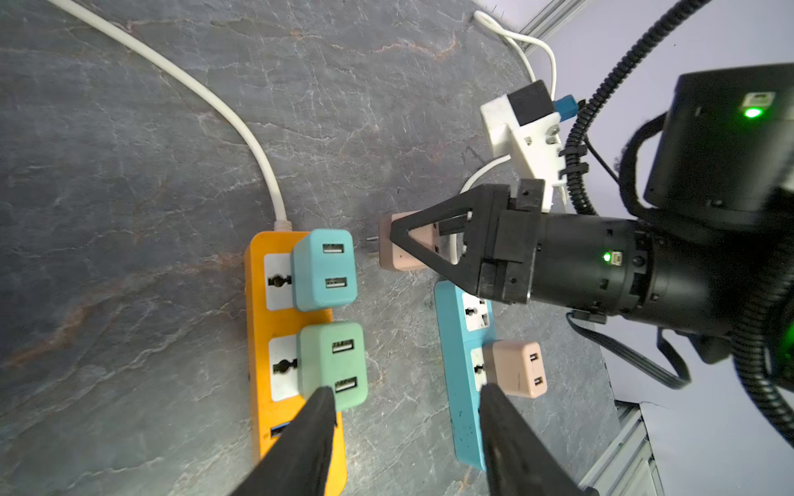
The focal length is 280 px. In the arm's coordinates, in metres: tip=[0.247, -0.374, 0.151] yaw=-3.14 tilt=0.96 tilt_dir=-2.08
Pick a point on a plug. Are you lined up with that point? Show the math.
Plug: pixel (324, 261)
Where the gripper would land if lowered straight down: (303, 379)
Error right in the image ≈ -0.010 m, ignoring height (the point only appears right of the landing spot because of the viewpoint)
Error up in the image ≈ 0.059 m
Image right, in the arm's axes = (cos(yaw), sin(yaw)) = (cos(-3.14), sin(-3.14)) = (-1.000, -0.002)
Image up, in the arm's axes = (-sin(yaw), cos(yaw)) = (0.002, -1.000)
Move = error right · image right + error up · image up = -0.010 · (-1.000, -0.002) + 0.059 · (0.002, -1.000) = (0.010, -0.059) m
Goal = tip + move = (0.247, -0.374) + (0.010, -0.059) = (0.257, -0.433) m
Length of the move = √(0.010² + (-0.059)²) = 0.060 m
Lined up (within 0.02 m)? 0.060 ≥ 0.02, so no
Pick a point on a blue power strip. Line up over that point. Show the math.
Blue power strip: pixel (461, 342)
Where the gripper would land if lowered straight down: (303, 379)
Error right in the image ≈ 0.143 m
Error up in the image ≈ 0.021 m
Image right, in the arm's axes = (cos(yaw), sin(yaw)) = (cos(-3.14), sin(-3.14)) = (-1.000, -0.002)
Image up, in the arm's axes = (-sin(yaw), cos(yaw)) = (0.002, -1.000)
Move = error right · image right + error up · image up = 0.143 · (-1.000, -0.002) + 0.021 · (0.002, -1.000) = (-0.143, -0.021) m
Goal = tip + move = (0.247, -0.374) + (-0.143, -0.021) = (0.104, -0.395) m
Length of the move = √((-0.143)² + (-0.021)²) = 0.145 m
Lined up before the move (within 0.02 m)? 0.145 ≥ 0.02, so no
